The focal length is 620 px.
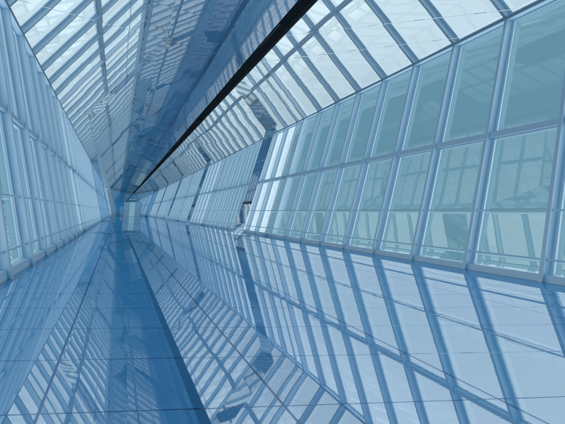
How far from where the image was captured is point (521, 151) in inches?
1600

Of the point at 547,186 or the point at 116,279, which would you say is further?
the point at 547,186

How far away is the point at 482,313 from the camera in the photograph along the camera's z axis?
240 inches

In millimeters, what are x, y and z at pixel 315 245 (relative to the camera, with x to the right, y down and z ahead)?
(909, 843, 18427)

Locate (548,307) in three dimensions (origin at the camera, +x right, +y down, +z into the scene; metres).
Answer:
(2.53, 0.84, 6.65)

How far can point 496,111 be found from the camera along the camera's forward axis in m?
11.5

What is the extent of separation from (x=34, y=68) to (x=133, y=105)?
4.64 m

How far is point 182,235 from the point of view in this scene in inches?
928

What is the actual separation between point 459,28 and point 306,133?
98.9 feet

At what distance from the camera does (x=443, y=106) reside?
44.0 ft

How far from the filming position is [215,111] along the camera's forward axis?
18.0m

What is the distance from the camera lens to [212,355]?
4.01 metres

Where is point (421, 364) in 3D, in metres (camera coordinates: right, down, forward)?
(0.77, 0.80, 3.97)

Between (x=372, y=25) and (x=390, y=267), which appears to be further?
(x=390, y=267)

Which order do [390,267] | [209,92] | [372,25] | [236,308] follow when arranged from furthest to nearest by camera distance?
[209,92], [390,267], [372,25], [236,308]

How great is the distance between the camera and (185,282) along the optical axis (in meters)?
7.82

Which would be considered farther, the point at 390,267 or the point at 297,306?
the point at 390,267

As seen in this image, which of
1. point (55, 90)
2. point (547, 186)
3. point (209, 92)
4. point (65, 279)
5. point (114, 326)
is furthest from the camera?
point (547, 186)

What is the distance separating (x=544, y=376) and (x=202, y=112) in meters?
16.0

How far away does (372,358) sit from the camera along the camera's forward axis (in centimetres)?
408

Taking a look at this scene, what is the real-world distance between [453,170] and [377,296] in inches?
1248

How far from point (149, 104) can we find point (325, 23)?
34.1 feet

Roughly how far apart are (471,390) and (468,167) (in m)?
36.2
